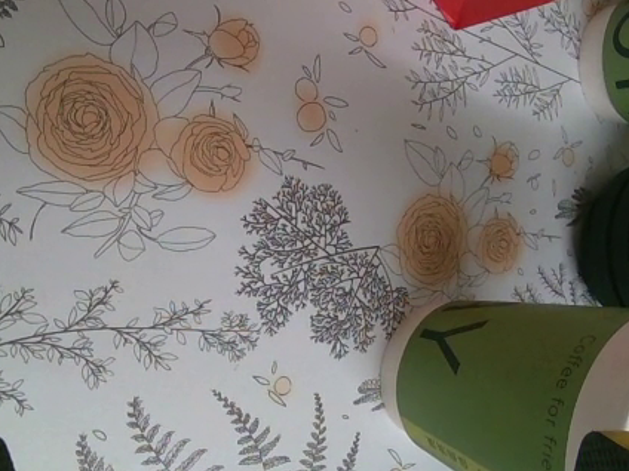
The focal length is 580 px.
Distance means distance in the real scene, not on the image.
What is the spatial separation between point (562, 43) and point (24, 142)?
9.96 inches

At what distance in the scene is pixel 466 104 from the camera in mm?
261

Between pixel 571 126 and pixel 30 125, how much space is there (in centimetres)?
25.3

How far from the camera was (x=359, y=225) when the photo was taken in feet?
0.767

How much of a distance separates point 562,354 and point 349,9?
0.482 feet

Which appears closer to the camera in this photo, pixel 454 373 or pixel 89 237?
pixel 89 237

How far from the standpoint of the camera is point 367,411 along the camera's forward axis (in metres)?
0.240

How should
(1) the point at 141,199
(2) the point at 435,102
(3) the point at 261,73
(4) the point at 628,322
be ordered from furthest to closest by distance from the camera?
(2) the point at 435,102
(3) the point at 261,73
(1) the point at 141,199
(4) the point at 628,322

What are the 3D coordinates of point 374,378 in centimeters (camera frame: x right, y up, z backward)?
(2.5, -6.0, -24.1)

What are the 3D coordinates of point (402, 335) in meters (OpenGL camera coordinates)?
(0.036, -0.041, -0.239)

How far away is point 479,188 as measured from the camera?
0.268m

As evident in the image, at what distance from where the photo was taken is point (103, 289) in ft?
0.597

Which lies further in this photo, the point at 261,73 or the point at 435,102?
the point at 435,102

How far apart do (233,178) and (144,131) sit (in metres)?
0.035

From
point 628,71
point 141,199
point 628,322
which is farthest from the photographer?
point 628,71

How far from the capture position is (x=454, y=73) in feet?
0.842

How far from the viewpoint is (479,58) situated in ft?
0.867

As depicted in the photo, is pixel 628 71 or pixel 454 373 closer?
pixel 454 373

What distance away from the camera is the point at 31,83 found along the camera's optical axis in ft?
0.553

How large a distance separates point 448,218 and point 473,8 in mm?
87

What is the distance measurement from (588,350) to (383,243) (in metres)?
0.094

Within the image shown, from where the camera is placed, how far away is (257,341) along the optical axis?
0.212 metres

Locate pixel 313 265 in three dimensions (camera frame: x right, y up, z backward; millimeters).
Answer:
(-1, -12, -223)
